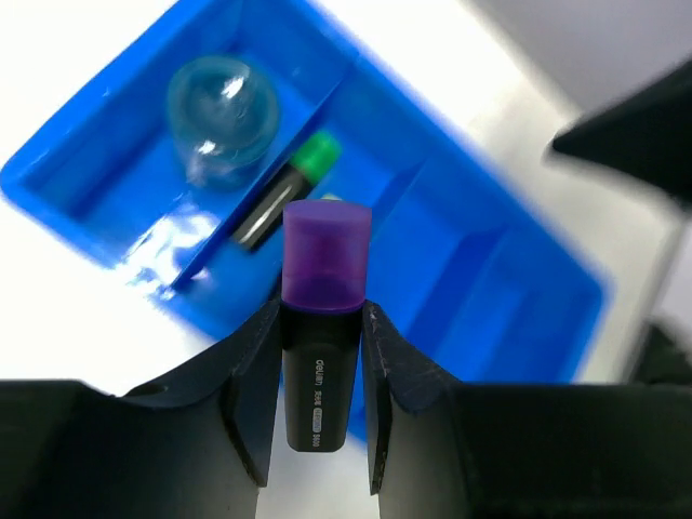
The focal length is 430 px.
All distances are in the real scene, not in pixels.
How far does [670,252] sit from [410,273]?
34.5 centimetres

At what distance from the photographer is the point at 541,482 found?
0.096ft

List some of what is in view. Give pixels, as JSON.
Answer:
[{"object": "tray", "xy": [487, 270]}]

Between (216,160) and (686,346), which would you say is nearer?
(216,160)

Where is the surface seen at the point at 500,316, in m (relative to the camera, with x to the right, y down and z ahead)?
(0.145, 0.047, 0.379)

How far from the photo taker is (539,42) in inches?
17.69

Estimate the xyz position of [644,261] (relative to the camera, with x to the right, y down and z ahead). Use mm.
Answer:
(339, -3, 463)

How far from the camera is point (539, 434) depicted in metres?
0.031

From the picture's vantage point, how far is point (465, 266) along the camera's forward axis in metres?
0.337

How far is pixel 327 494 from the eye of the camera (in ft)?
1.002

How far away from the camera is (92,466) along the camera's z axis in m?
0.030

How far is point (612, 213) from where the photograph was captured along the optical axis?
0.452 meters

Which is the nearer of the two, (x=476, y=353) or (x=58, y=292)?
(x=58, y=292)

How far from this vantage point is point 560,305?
1.128 ft

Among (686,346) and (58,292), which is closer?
(58,292)

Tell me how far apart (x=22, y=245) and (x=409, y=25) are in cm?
35.5

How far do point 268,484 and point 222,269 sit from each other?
24.5 cm

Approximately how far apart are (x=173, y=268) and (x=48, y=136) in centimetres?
11.1
